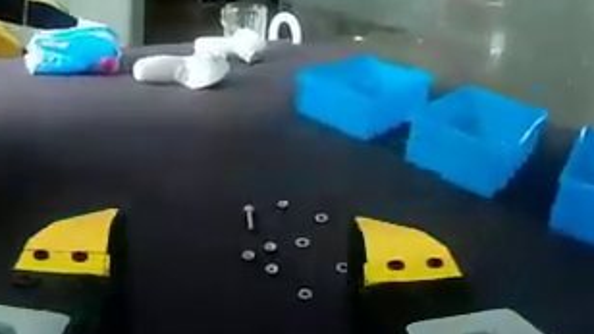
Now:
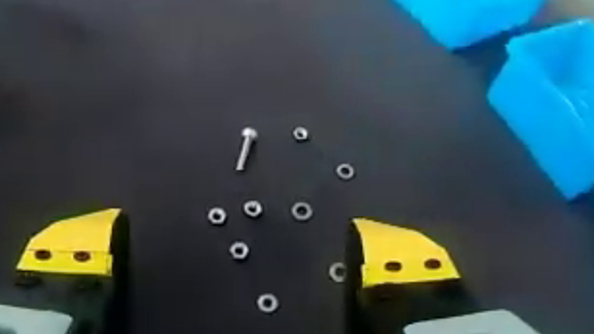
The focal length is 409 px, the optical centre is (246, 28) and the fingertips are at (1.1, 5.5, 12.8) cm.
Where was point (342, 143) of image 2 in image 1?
[312, 204]
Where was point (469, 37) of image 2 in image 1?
[380, 127]
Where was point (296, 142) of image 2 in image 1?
[281, 209]
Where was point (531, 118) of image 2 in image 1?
[443, 158]
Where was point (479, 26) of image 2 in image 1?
[385, 117]
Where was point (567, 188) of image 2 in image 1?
[488, 191]
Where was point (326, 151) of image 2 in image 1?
[304, 209]
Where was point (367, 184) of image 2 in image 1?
[339, 222]
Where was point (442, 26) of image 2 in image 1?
[357, 125]
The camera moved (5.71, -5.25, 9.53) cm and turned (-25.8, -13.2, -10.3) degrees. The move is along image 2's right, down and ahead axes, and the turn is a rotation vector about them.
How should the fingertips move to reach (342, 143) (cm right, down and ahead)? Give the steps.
In image 1: (312, 204)
Lens distortion: too large to triangulate
Estimated depth ~ 22.3 cm
Right of the camera ~ 5.5 cm
Down from the camera ~ 6.6 cm
From the fingertips = (right, down, depth) - fingertips = (5.5, 6.6, 22.3) - (1.1, 5.5, 12.8) = (4.4, 1.1, 9.5) cm
Would closing now pinch that exact spot? no
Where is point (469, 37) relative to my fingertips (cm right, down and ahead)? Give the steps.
In image 1: (380, 127)
Lens distortion: too large to triangulate
Estimated depth ~ 30.5 cm
Right of the camera ~ 18.6 cm
Down from the camera ~ 0.8 cm
From the fingertips = (right, down, depth) - fingertips = (18.6, 0.8, 30.5) - (1.1, 5.5, 12.8) = (17.5, -4.7, 17.7) cm
Would closing now pinch that exact spot? no
